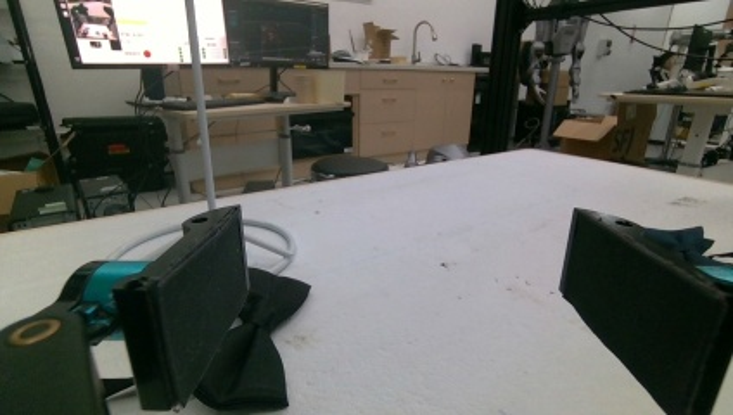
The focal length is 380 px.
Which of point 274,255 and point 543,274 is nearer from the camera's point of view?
point 543,274

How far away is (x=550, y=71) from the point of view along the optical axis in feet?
11.336

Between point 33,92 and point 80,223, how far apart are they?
8.364 ft

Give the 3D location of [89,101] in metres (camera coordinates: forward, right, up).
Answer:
(2.407, -1.798, 0.686)

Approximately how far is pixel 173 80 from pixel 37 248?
2.337 m

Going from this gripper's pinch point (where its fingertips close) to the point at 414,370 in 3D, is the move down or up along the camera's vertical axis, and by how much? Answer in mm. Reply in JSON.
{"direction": "down", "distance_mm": 72}

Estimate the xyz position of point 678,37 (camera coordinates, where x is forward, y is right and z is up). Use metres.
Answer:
(3.808, 3.186, 1.738)

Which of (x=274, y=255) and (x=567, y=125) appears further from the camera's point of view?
(x=567, y=125)

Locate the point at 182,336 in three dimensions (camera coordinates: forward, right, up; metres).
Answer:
(0.065, -0.032, -0.023)

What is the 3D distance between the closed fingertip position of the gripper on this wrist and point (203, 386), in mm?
108

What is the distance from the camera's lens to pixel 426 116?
3.333m

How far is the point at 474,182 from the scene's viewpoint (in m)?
0.495

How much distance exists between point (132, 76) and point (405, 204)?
2.767 m

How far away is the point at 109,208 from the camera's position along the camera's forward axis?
1.397 metres

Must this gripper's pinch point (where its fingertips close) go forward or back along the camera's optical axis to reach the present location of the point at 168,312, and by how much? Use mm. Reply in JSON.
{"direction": "back", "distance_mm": 52}

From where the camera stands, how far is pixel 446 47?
362.9 centimetres

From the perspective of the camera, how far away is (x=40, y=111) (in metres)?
2.161

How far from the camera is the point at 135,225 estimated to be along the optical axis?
1.136 ft

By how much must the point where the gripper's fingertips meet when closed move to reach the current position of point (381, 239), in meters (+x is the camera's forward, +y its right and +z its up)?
(0.211, 0.003, -0.021)

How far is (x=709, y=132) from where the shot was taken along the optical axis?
1.622m

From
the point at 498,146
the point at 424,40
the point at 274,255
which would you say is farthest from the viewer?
the point at 424,40

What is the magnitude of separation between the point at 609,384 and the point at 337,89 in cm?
178.7

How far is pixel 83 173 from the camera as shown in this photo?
2.247 metres

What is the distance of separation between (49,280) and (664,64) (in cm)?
510.2

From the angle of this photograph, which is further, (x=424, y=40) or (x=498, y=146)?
(x=424, y=40)

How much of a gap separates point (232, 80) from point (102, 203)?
4.081ft

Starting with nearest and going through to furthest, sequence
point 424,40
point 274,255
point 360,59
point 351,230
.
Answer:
point 274,255
point 351,230
point 360,59
point 424,40
